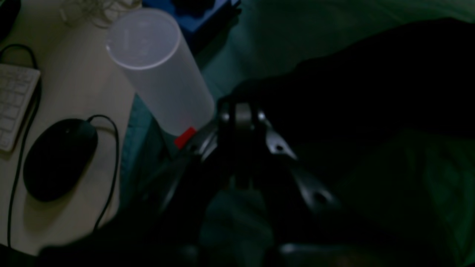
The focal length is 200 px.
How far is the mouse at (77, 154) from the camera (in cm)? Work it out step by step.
True size ≈ 10.7 cm
Edge pixels: (62, 196), (92, 116)
Apparent size = √((92 − 62)² + (196 − 116)²) = 85 px
Depth = focal length × true size / apparent size = 200 × 10.7 / 85 = 25.2 cm
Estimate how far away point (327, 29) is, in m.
0.325
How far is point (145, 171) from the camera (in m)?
0.258
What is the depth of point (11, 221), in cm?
24.0
